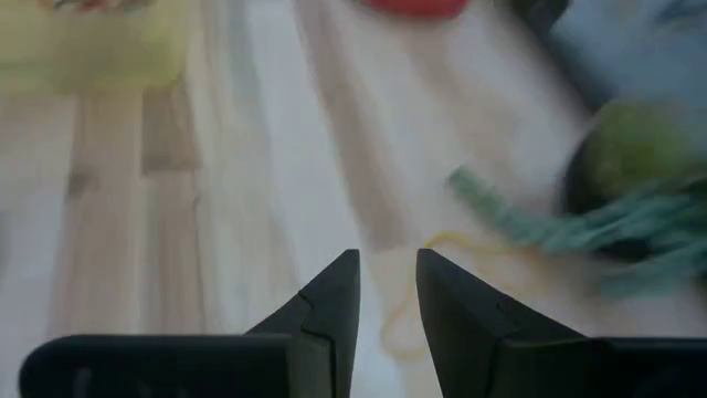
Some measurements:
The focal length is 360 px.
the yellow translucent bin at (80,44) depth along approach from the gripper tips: 162 millimetres
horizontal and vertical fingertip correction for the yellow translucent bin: 194 millimetres to the left; 70 millimetres up
